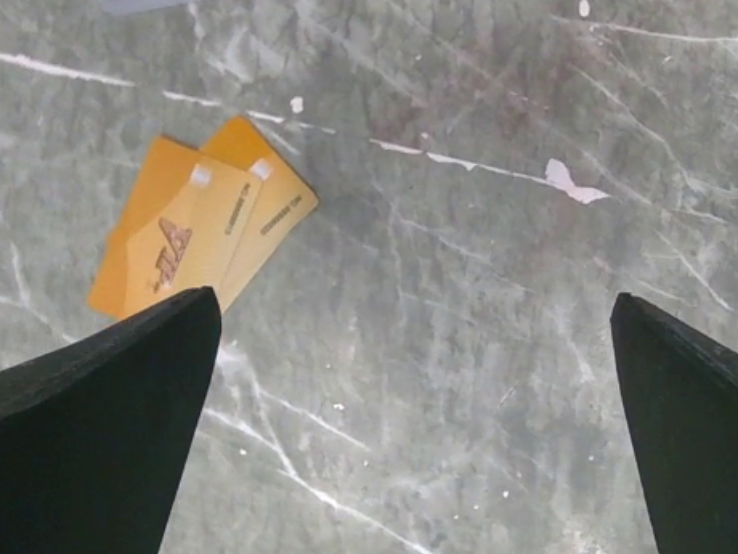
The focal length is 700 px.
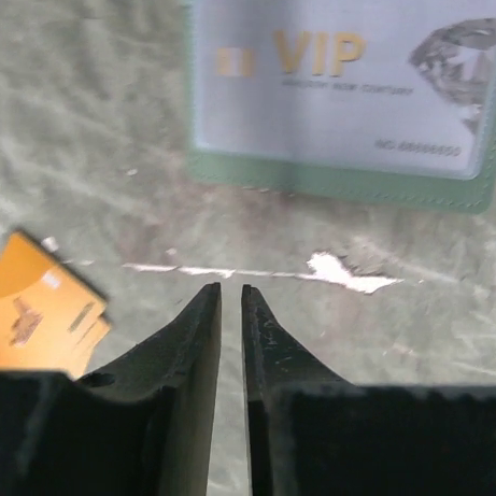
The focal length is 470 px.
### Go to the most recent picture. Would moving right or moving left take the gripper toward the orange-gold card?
left

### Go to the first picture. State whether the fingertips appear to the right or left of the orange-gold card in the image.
right

